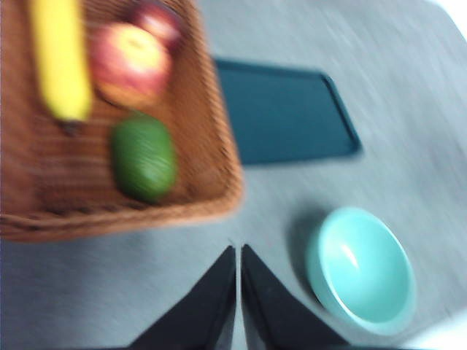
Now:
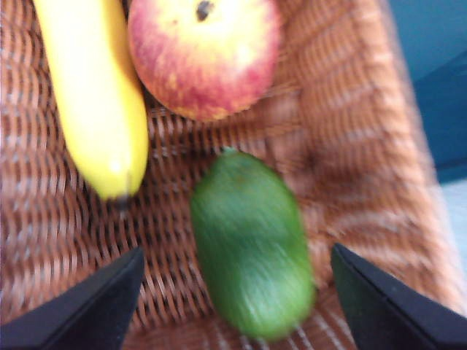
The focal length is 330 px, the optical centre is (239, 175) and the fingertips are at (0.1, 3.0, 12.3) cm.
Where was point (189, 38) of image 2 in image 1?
[130, 53]
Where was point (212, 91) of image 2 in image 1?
[137, 80]
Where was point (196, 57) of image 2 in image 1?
[132, 62]
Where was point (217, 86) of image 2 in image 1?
[139, 78]
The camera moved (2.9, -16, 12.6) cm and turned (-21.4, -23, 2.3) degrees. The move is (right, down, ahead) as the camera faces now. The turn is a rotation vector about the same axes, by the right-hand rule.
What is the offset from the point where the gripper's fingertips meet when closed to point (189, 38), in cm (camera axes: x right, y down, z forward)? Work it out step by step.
In image 1: (130, 53)
Lens distortion: small
Without the rotation = (130, 53) rotated by (21.4, 23, -2.3) degrees = (250, -103)
Parallax in y = -103 - 38 = -141 px
Pixels from centre = -103 - 175 = -278 px
Depth = (focal length * move down - pixels from centre * move ahead) / parallax = (330 * (-16) - (-278) * 12.6) / (-141) = (-5280 - (-3502.8)) / (-141) = -1777.2 / (-141) = 12.6 cm
Right of the camera = (x - centre x) * depth / focal length = (189 - 239) * 12.6 / 330 = -1.9 cm
Down from the camera = (y - centre y) * depth / focal length = (38 - 175) * 12.6 / 330 = -5.2 cm
From the fingertips = (right, down, depth) - fingertips = (-1.9, -5.2, 12.6) - (0.1, 3.0, 12.3) = (-2.0, -8.2, 0.3) cm
Between the fingers? no
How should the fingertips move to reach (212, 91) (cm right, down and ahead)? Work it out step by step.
In image 1: (137, 80)
Lens distortion: small
Without the rotation = (137, 80) rotated by (21.4, 23, -2.3) degrees = (261, -67)
Parallax in y = -67 - 91 = -158 px
Pixels from centre = -67 - 175 = -242 px
Depth = (focal length * move down - pixels from centre * move ahead) / parallax = (330 * (-16) - (-242) * 12.6) / (-158) = (-5280 - (-3049.2)) / (-158) = -2230.8 / (-158) = 14.1 cm
Right of the camera = (x - centre x) * depth / focal length = (212 - 239) * 14.1 / 330 = -1.2 cm
Down from the camera = (y - centre y) * depth / focal length = (91 - 175) * 14.1 / 330 = -3.6 cm
From the fingertips = (right, down, depth) - fingertips = (-1.2, -3.6, 14.1) - (0.1, 3.0, 12.3) = (-1.3, -6.6, 1.8) cm
Between the fingers? no
